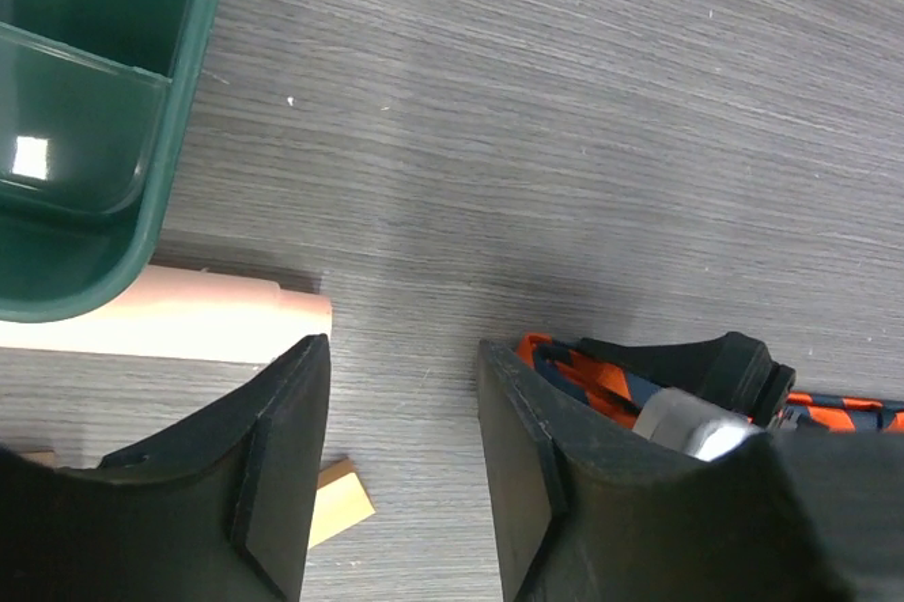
[request] Hey, quick one: is the wooden block at pixel (x=344, y=507) or the small roll at pixel (x=188, y=315) farther from the gripper's fingertips?
[reply] wooden block
[request] Considering only the vertical axis of the image, is the dark green plastic tray at pixel (x=19, y=52) down or up from the small roll at pixel (x=188, y=315)?
[reply] up
[request] Getting the wooden block at pixel (x=344, y=507) to the dark green plastic tray at pixel (x=19, y=52) means moving it which way on screen, right or left?
[reply] left
